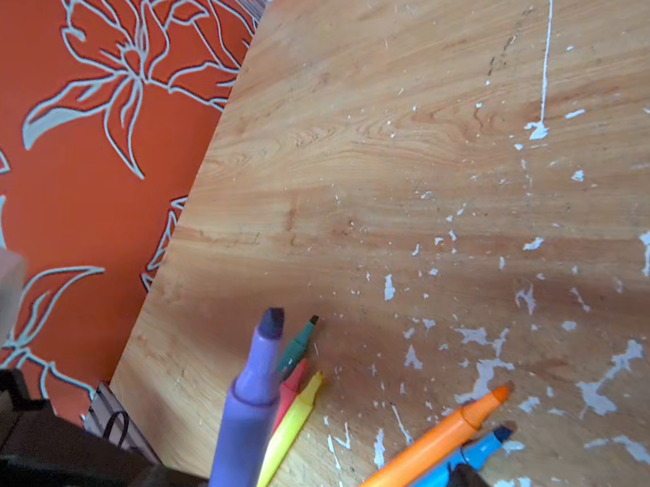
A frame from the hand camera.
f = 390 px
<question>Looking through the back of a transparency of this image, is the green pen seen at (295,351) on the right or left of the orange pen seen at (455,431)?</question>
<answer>right</answer>
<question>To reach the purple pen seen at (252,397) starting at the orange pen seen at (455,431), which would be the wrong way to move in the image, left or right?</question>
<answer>right</answer>
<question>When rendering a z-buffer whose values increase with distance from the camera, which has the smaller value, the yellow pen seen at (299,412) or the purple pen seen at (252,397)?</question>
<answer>the purple pen</answer>
